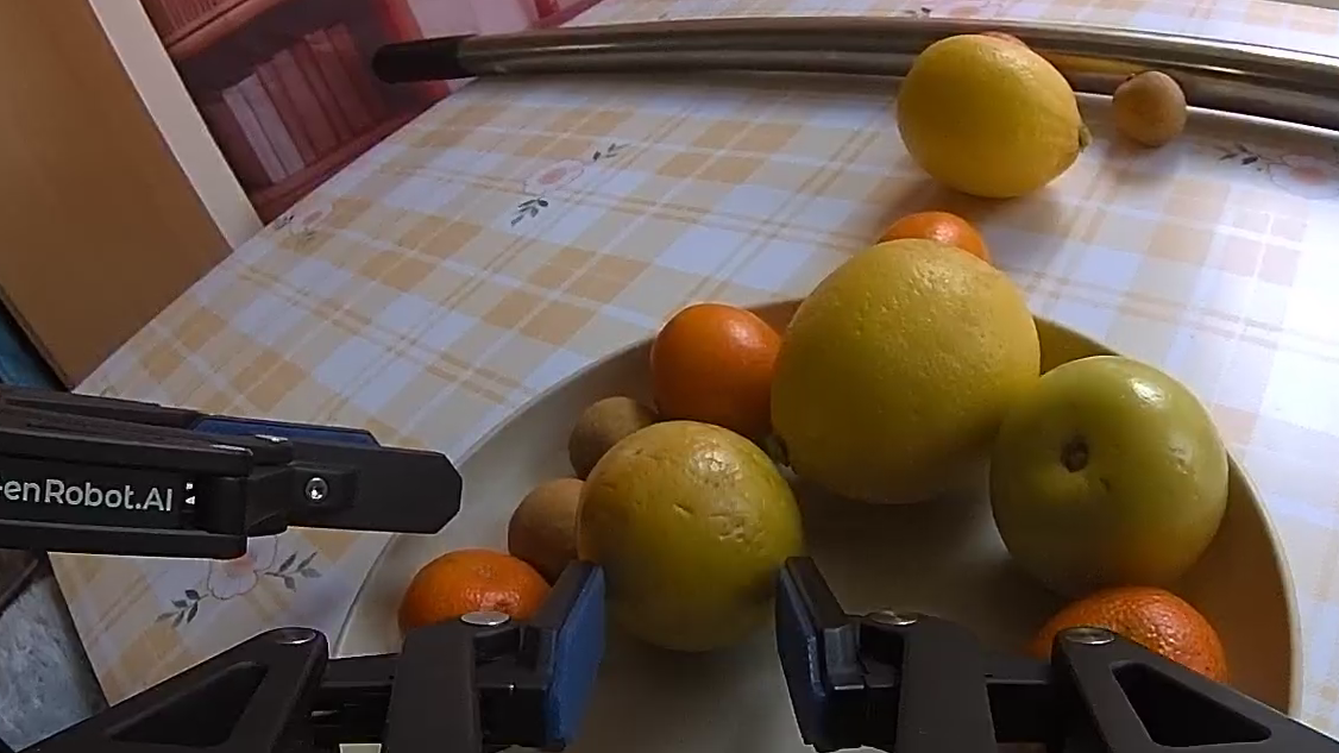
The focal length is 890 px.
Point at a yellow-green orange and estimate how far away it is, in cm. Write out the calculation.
Position in the image: (691, 534)
Edge pixels: (629, 627), (739, 435)
Size in the image = √((739 - 629)² + (627 - 435)²) = 221 px
Real size ≈ 3.8 cm
Distance from the camera = focal length · real size / size in the image = 890 · 3.8 / 221 = 15.3 cm
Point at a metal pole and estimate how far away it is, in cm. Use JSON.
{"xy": [1324, 94], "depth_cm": 24.6}
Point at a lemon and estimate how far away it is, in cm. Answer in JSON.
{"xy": [988, 114], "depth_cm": 25.9}
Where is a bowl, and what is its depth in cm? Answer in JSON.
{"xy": [1259, 583], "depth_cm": 13.2}
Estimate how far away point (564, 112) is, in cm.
46.7
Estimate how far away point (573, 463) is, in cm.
22.1
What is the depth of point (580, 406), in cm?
23.3
